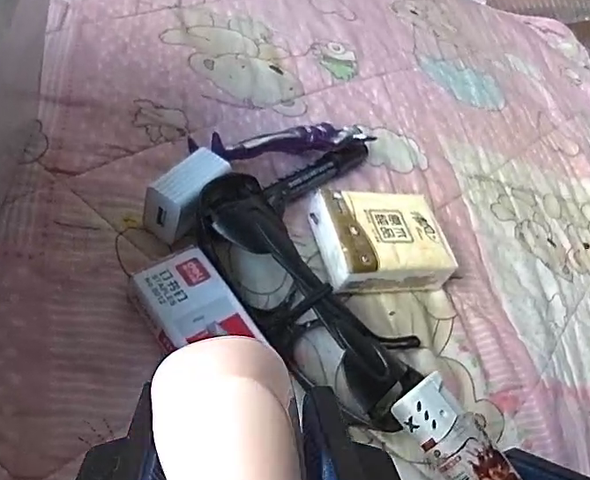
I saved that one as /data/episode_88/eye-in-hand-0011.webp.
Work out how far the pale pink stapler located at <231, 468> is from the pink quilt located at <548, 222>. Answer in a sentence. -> The pale pink stapler located at <231, 468> and the pink quilt located at <548, 222> sit about 410mm from each other.
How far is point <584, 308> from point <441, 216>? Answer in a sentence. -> Point <584, 308> and point <441, 216> are 142mm apart.
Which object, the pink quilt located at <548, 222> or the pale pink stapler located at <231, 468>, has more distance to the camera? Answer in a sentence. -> Looking at the pink quilt located at <548, 222> and the pale pink stapler located at <231, 468>, the one further back is the pink quilt.
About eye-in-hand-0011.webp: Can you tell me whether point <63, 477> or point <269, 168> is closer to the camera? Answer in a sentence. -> Comparing point <63, 477> with point <269, 168>, the nearer to the camera is point <63, 477>.
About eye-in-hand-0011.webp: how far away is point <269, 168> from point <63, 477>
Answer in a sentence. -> A string stretched from point <63, 477> to point <269, 168> would measure 210mm.
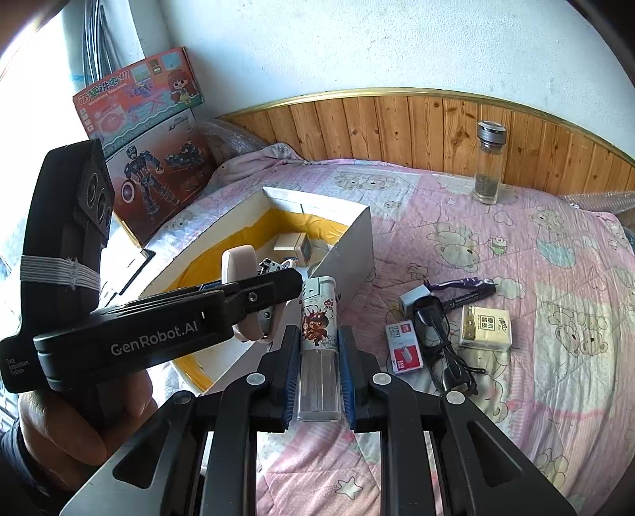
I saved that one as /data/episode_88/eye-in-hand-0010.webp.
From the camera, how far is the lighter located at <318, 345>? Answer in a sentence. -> The depth of the lighter located at <318, 345> is 110mm.
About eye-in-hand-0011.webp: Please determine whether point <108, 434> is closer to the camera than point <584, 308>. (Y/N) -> Y
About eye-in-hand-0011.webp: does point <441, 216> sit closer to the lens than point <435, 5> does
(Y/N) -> Y
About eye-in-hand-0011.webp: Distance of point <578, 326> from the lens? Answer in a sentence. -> Point <578, 326> is at a depth of 361mm.
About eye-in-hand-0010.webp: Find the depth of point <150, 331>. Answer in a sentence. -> Point <150, 331> sits 63mm from the camera.
